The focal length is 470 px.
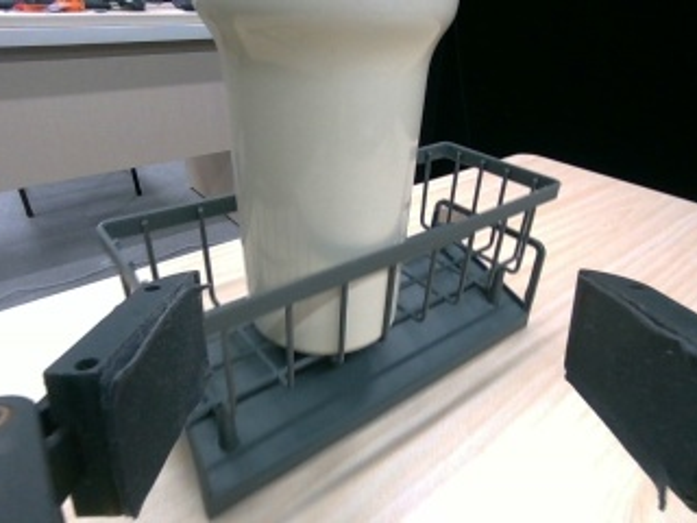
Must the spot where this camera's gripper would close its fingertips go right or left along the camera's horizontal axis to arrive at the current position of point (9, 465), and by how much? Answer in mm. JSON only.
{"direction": "left", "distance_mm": 48}

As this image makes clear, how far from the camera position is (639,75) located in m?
0.80

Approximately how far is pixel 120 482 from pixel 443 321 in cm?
24.2

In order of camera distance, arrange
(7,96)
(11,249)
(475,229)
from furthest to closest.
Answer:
(11,249) > (7,96) > (475,229)

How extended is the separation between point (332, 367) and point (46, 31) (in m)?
1.39

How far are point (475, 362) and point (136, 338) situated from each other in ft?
0.82

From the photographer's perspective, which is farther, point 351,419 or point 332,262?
point 351,419

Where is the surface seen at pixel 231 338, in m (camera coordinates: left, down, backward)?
(0.061, 0.041, -0.248)

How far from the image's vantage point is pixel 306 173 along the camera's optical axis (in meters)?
0.17

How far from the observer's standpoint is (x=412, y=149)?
19.2 centimetres

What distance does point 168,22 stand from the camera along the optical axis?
4.503 feet

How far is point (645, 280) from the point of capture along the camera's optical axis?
38.3 cm

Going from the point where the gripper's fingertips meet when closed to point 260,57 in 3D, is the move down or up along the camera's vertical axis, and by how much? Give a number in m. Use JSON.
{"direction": "up", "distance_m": 0.074}

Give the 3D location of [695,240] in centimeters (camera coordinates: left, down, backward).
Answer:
(-33.2, -2.0, -44.6)

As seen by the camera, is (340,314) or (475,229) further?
(475,229)

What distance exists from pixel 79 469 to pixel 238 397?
16.8 cm

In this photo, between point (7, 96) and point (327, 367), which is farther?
point (7, 96)

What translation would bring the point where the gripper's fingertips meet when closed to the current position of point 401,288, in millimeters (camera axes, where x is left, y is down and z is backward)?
(-23, 9, -181)

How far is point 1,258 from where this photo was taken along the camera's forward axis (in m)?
1.64

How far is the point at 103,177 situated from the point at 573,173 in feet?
7.54

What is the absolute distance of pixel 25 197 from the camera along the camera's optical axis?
197.4 centimetres

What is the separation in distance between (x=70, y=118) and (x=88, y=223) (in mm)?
650

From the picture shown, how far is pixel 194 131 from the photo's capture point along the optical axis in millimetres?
1581

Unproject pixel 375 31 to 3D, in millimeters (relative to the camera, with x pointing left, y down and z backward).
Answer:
(-8, -71, -146)

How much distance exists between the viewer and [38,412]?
0.06m

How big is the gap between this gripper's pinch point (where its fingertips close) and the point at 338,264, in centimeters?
7.5

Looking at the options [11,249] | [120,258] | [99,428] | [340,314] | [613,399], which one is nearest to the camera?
[99,428]
